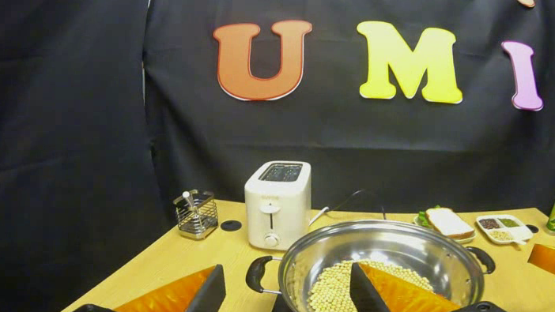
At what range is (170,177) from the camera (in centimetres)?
82.4

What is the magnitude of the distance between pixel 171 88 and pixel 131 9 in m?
0.408

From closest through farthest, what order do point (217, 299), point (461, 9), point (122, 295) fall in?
point (217, 299), point (122, 295), point (461, 9)

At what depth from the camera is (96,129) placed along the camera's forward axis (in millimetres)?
624

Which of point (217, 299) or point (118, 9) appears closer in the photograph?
point (217, 299)

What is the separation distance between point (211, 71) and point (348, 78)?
421 mm

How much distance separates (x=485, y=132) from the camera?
1.960 ft

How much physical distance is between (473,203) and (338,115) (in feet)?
1.865

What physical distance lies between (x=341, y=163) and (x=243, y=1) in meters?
0.684

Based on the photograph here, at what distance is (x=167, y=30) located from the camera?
2.412 ft

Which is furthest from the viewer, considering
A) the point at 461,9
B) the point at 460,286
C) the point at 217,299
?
the point at 461,9

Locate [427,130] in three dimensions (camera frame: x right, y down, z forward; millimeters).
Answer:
(448, -89, 661)

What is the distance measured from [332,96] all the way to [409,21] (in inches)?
15.80

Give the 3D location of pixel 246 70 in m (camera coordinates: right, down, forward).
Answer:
(-0.097, -0.294, 0.725)

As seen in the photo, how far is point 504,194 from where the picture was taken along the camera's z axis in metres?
0.588

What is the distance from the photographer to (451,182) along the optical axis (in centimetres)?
66.0

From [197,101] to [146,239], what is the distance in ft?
1.872

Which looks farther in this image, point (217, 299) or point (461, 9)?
point (461, 9)

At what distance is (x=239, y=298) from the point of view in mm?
325

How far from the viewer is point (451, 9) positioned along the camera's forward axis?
56.5 cm

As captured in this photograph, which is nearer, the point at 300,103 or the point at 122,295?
the point at 122,295

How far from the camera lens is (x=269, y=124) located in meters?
0.741

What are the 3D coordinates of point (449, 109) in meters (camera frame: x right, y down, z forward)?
(0.523, -0.166, 0.632)
